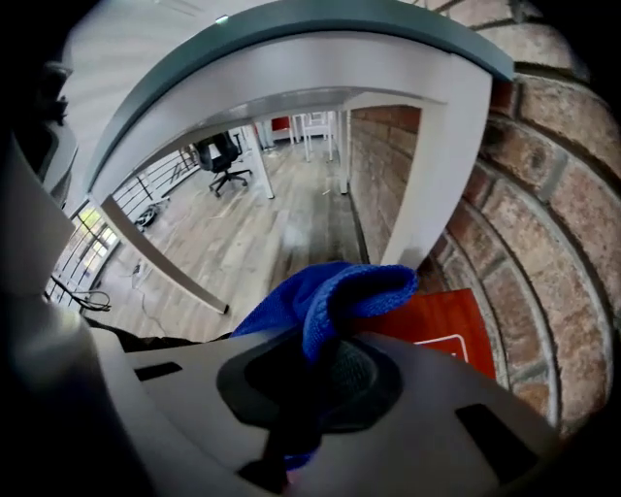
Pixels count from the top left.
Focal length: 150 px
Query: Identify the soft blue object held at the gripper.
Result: A blue cloth
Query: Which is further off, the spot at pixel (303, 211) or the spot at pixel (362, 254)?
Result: the spot at pixel (303, 211)
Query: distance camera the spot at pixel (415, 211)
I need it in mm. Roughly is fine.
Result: 166 mm
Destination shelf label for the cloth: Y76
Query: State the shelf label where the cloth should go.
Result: Y76
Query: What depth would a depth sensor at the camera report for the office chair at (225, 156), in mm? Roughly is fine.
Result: 1529 mm
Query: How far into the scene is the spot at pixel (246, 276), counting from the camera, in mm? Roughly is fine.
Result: 835 mm
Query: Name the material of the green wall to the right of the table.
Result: The wall is reddish-brown brick.
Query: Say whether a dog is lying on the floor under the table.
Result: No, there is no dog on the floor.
